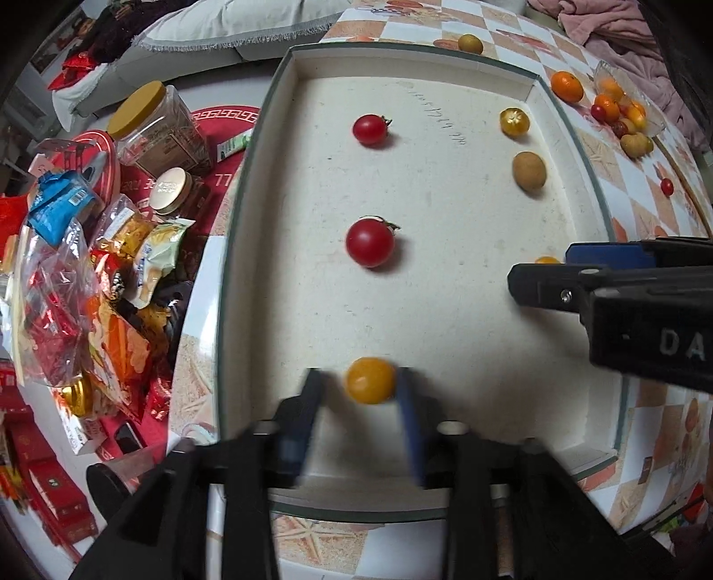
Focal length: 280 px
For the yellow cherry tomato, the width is 23 mm.
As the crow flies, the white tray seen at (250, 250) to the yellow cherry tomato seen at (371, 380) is 86 mm.
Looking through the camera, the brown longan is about 127 mm away.
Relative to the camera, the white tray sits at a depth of 129 mm.
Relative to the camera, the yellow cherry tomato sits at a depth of 112 mm.
